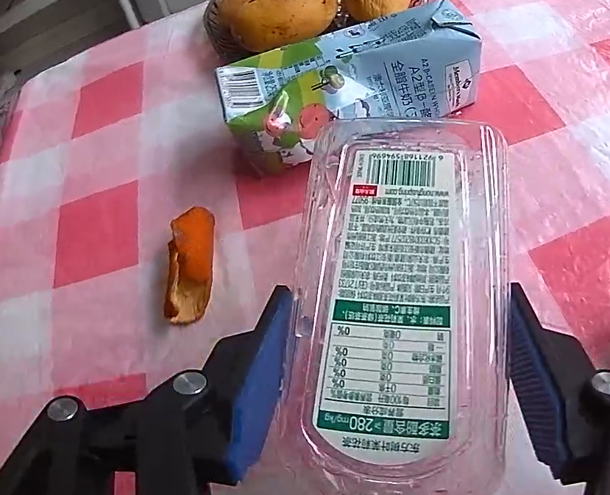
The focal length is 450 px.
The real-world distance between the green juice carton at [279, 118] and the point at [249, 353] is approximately 12.0 cm.
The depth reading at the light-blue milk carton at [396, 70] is 19.0 cm.
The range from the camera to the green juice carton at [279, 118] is 18.9 cm.
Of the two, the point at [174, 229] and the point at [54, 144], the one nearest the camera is the point at [174, 229].
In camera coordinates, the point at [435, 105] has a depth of 19.9 cm.
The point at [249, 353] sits 9.7 cm from the camera.
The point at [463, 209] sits 11.1 cm from the camera.
